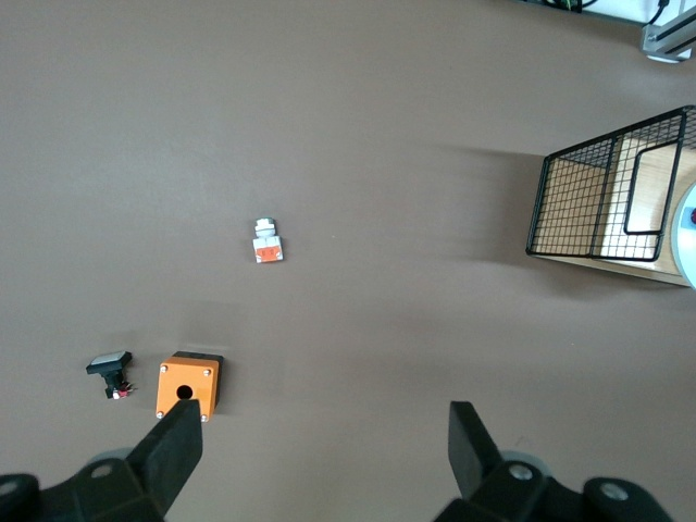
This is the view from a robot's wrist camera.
From where the picture was taken, the tray at pixel [610, 185] is about 20.2 inches away.
From where the picture was taken, pixel [27, 311] is about 23.7 inches away.
From where the picture was taken, pixel [198, 194] is about 24.2 inches away.
From where the picture was taken, pixel [645, 89] is about 26.4 inches away.
